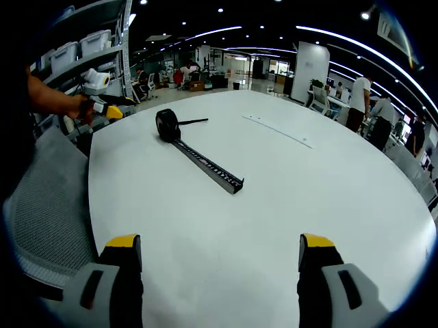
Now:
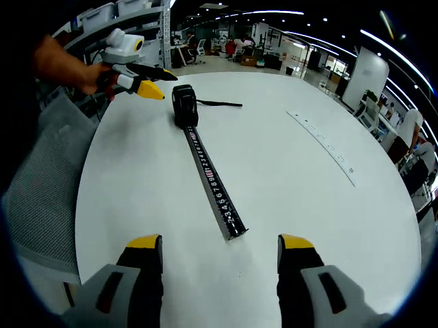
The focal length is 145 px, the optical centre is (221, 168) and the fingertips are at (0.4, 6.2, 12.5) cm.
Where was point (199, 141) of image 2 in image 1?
[189, 148]
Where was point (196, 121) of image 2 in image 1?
[179, 135]
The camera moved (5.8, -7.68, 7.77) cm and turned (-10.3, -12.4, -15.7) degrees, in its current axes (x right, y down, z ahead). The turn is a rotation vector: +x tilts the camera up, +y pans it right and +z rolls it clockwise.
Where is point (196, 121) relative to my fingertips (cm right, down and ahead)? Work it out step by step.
Match in image 1: (179, 135)
Lens distortion: small
Corrected for the turn = (179, 135) rotated by (10.3, 12.4, 15.7) degrees = (224, 101)
Shift in x = 224 − 196 = 28 px
Pixels from centre = 224 − 221 = 3 px
Depth = (focal length × move right − pixels from centre × move ahead) / shift = (145 × 5.8 − 3 × 7.77) / 28 = (841 − 23.31) / 28 = 817.69 / 28 = 29.2 cm
Right of the camera ≈ -5.3 cm
Down from the camera ≈ -10.1 cm
Offset = (right, down, depth) − fingertips = (-5.3, -10.1, 29.2) − (0.4, 6.2, 12.5) = (-5.7, -16.3, 16.7) cm
Between the fingers? no
